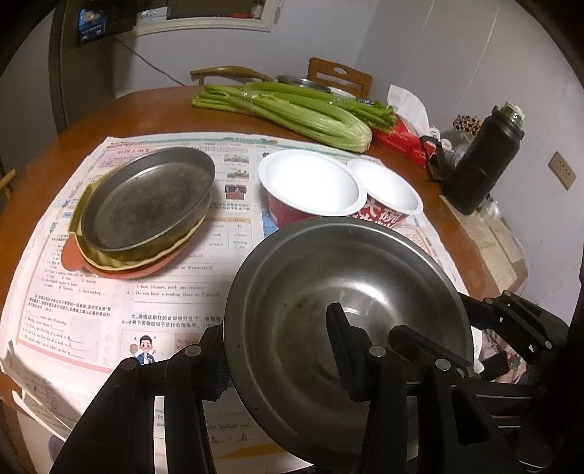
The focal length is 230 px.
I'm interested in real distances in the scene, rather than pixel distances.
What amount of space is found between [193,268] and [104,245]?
8.7cm

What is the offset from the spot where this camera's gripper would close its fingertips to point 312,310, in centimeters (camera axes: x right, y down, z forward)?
(1.6, 0.4, 0.8)

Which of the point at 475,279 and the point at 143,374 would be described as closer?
the point at 143,374

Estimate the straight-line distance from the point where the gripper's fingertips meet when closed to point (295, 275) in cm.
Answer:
2.0

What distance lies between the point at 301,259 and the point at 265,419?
90mm

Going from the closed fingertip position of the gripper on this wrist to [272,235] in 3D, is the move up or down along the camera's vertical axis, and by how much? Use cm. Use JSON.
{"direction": "up", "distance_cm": 4.2}

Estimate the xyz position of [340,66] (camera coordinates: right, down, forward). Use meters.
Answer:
(0.306, -1.071, 0.963)

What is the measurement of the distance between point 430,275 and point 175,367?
0.504 feet

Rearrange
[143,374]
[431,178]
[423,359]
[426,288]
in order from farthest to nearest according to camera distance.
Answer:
[431,178]
[426,288]
[423,359]
[143,374]

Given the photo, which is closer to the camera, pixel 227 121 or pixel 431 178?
pixel 227 121

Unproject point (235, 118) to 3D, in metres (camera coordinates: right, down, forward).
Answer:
(-0.107, -0.265, 0.392)

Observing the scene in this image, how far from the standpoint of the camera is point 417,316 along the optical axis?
0.440ft

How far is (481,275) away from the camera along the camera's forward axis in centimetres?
28.8

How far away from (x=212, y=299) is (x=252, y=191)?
0.141 metres

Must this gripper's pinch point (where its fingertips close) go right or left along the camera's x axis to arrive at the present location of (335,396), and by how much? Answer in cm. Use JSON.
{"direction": "right", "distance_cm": 2.7}

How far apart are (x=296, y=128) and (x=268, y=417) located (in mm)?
437

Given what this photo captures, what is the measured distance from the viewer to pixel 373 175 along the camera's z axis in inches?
11.15

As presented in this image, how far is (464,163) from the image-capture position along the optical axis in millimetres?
355

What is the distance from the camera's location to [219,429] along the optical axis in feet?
0.368

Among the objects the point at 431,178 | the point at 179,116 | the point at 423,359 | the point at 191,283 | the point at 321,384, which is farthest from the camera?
the point at 431,178

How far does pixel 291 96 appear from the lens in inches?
15.31

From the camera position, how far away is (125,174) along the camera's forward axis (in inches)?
7.53

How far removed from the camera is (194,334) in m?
0.149

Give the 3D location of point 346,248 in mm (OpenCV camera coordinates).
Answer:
(38, -1, 141)

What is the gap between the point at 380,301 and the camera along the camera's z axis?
14.5 centimetres

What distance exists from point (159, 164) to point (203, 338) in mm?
212

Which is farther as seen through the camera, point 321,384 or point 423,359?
point 321,384
